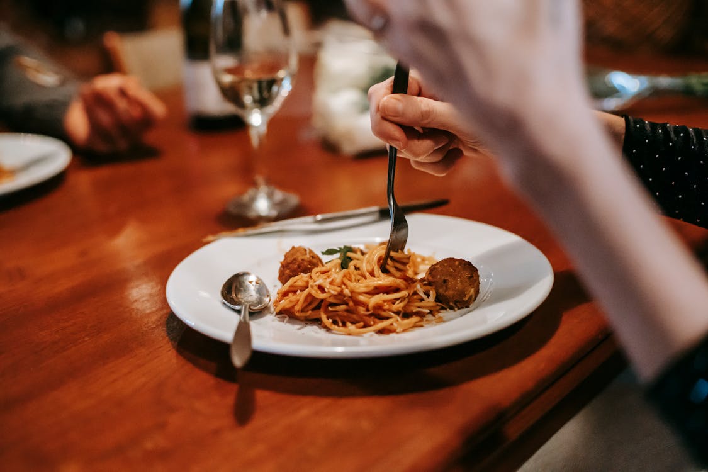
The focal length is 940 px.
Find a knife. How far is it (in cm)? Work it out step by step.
Position in the image: (326, 219)
Opposite edges: (204, 238), (449, 200)
Span in pixels = √((449 − 204)² + (238 − 200)²) = 248 px
True span ≈ 21.6 cm
Distance from the camera = focal length × true span / span in pixels = 940 × 21.6 / 248 = 81.9 cm
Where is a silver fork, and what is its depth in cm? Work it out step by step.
Position in the image: (394, 205)
Opposite edges: (385, 270), (399, 62)
Span in pixels = √((399 − 385)² + (270 − 62)²) = 208 px
True span ≈ 16.3 cm
Distance from the camera = focal length × true span / span in pixels = 940 × 16.3 / 208 = 73.7 cm
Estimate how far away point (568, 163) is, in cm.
51.2
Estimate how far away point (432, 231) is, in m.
0.792
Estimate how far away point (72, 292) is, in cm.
75.9
